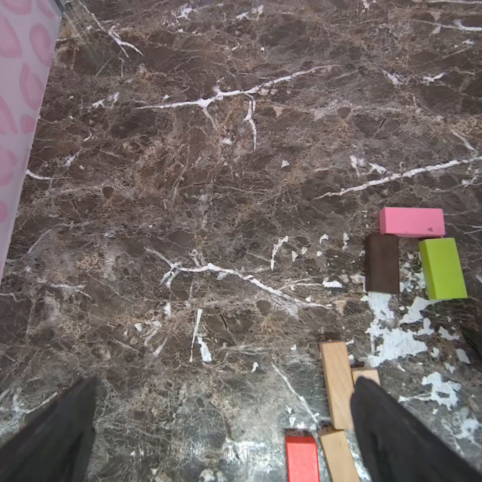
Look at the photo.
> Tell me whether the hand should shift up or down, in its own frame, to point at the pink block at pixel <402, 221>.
down
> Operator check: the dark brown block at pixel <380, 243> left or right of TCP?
right
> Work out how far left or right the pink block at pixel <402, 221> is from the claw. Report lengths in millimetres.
right by 199
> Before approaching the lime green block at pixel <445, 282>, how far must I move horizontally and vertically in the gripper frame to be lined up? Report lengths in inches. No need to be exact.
right by 9 and down by 3
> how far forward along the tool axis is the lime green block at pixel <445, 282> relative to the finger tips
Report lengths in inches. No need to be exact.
7
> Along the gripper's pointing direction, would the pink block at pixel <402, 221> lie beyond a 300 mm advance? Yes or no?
no
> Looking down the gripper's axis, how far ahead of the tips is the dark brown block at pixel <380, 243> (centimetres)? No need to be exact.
20
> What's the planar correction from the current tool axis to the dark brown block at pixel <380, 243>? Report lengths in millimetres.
right by 173 and down by 49
